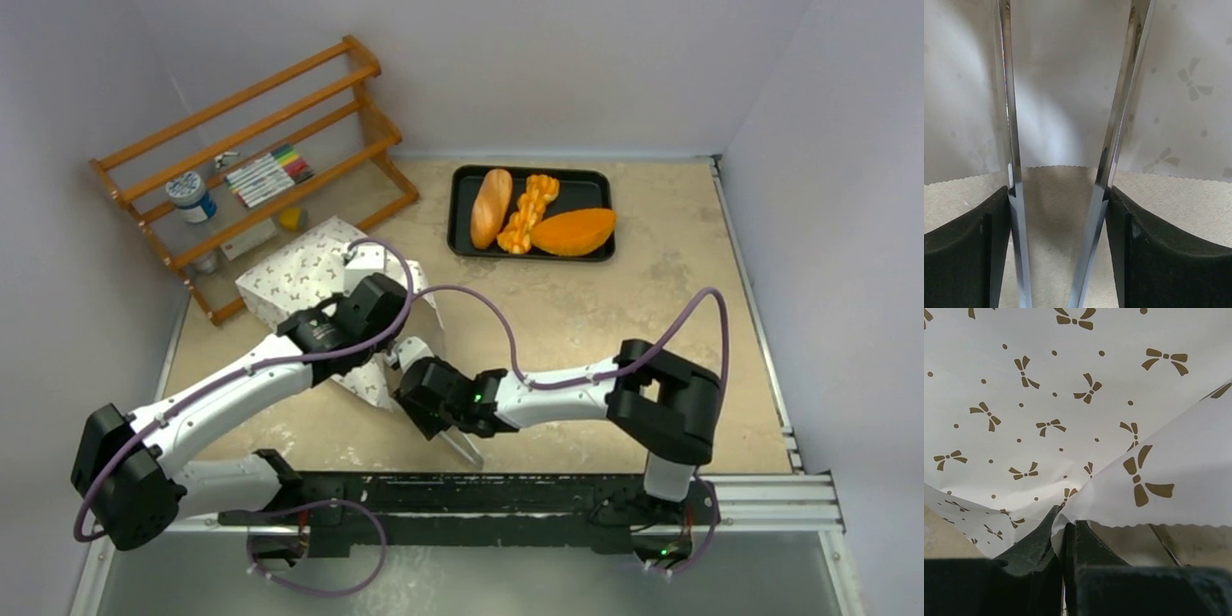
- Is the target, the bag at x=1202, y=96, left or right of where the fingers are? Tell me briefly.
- Going by the photo, right.
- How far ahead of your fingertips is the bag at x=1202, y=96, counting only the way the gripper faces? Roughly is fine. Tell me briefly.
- Around 2 cm to go.
